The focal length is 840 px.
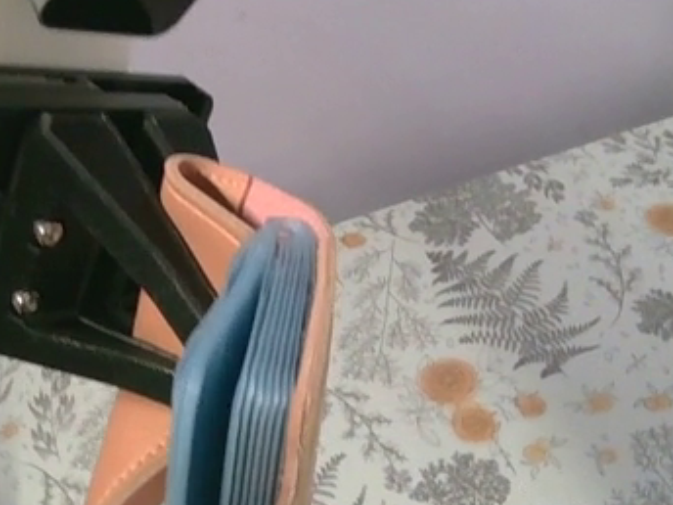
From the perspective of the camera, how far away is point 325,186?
30.28 inches

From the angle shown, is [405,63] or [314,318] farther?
[405,63]

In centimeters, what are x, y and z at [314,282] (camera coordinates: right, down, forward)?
(-0.4, 0.5, 13.8)

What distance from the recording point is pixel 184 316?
177mm

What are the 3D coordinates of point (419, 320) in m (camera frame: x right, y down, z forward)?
(0.060, 0.051, 0.646)

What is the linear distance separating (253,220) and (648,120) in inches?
29.21

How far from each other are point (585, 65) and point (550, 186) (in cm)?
12.4

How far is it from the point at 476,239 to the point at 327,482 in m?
0.255

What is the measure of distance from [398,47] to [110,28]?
53.4cm

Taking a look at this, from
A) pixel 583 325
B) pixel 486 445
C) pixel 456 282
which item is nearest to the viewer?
pixel 486 445

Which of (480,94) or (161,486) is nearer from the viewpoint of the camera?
(161,486)

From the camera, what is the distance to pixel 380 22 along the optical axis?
0.691 m

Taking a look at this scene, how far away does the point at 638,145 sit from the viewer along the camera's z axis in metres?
0.773

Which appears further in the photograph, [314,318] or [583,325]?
[583,325]

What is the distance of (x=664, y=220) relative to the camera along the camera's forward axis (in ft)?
2.280

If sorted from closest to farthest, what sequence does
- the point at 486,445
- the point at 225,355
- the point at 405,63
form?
1. the point at 225,355
2. the point at 486,445
3. the point at 405,63

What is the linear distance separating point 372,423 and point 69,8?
434mm

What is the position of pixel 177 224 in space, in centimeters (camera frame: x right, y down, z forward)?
(-3.7, -0.6, 19.0)

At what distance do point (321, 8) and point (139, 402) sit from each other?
1.715ft

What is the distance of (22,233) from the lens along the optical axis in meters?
0.193

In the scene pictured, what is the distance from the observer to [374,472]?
54.7 centimetres

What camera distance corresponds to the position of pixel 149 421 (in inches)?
7.50

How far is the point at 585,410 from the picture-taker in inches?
22.23
